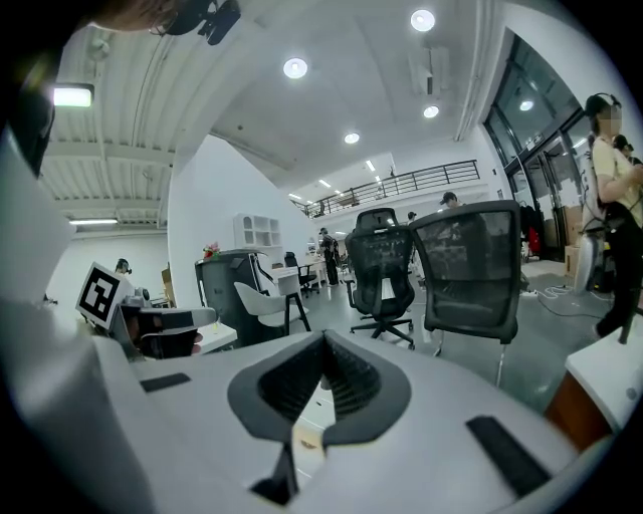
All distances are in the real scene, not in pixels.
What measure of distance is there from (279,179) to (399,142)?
567.7cm

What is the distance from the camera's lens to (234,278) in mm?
1273

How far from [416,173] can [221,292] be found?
6.725m

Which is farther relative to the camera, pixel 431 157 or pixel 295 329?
pixel 431 157

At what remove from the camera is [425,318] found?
28.11 inches

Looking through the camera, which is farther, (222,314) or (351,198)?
(351,198)

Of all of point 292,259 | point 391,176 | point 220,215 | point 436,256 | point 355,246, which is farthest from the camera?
point 391,176

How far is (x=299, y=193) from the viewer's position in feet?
25.687

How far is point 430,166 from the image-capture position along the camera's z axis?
445.9 cm

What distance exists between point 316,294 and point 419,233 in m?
3.128

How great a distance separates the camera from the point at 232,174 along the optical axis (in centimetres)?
260.7

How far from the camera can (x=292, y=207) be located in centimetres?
424.6

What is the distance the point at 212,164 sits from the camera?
218.9cm

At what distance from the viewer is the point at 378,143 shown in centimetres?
517.9

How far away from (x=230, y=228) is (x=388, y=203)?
5.230m

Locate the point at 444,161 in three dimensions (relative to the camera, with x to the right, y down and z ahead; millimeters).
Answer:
(4414, -3586, 4152)

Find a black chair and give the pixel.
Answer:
[472,264]

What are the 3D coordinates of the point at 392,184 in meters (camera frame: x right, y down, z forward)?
(2.746, -3.015, 5.518)
